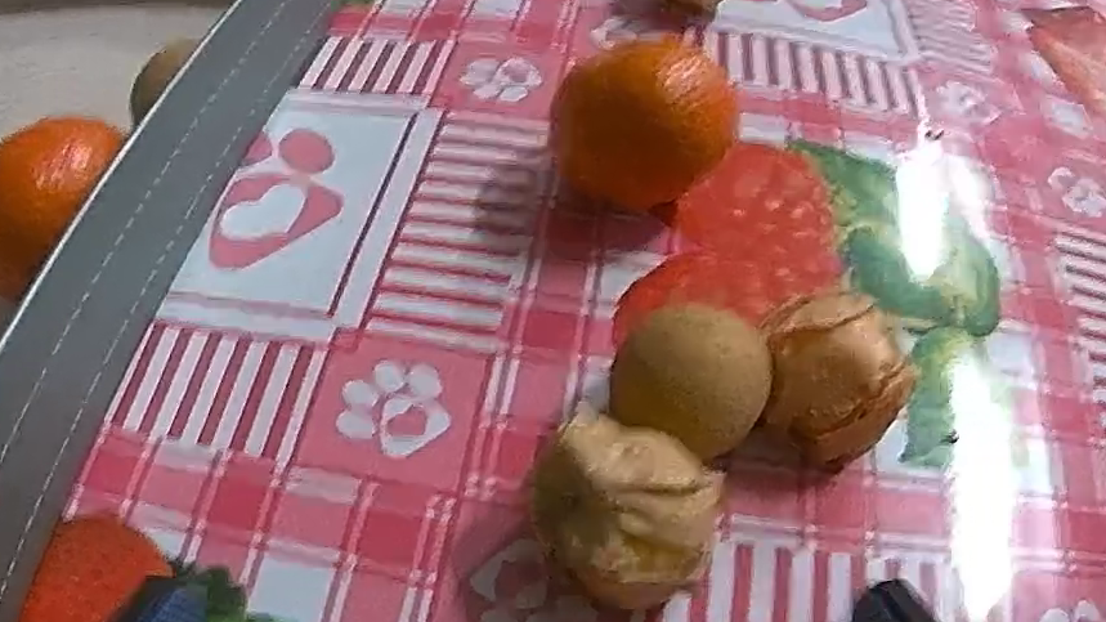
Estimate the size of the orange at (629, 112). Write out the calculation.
Real span: about 3.2 cm
Opposite edges: (581, 63), (699, 182)
Apparent span = sqrt((699 - 581)^2 + (182 - 63)^2) = 168 px
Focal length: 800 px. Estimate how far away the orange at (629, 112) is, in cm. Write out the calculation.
Distance from the camera = focal length * real span / apparent span = 800 * 3.2 / 168 = 15.2 cm
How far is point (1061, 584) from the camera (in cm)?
11.6
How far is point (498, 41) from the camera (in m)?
0.198
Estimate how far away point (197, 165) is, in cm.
15.1
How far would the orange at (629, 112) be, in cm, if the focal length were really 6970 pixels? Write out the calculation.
Distance from the camera = focal length * real span / apparent span = 6970 * 3.2 / 168 = 132.8 cm
